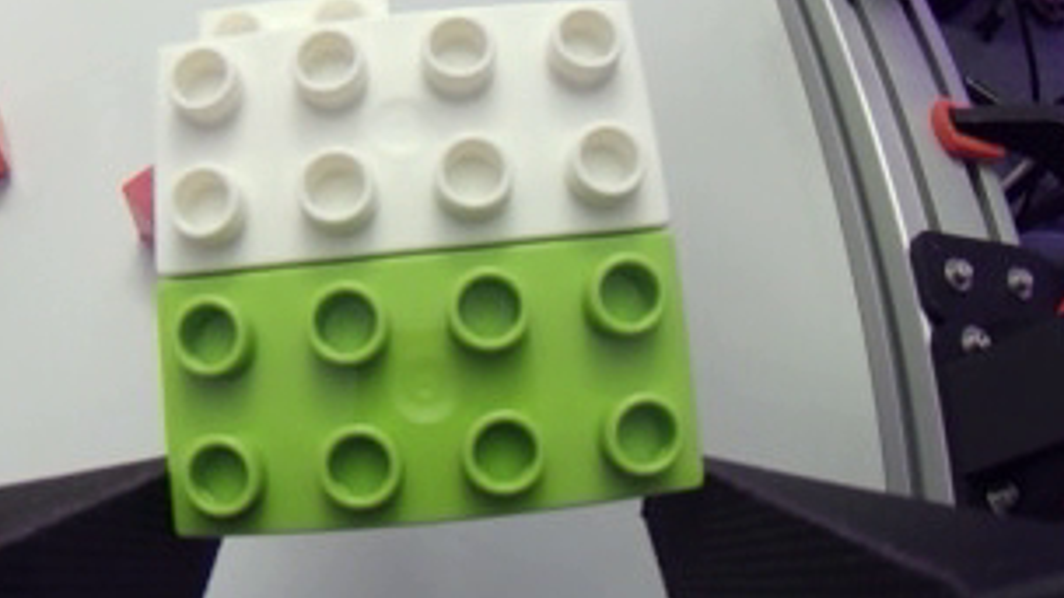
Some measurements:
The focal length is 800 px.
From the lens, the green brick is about 9.8cm away.
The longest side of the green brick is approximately 6.7cm.
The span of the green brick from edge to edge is 3.3cm.
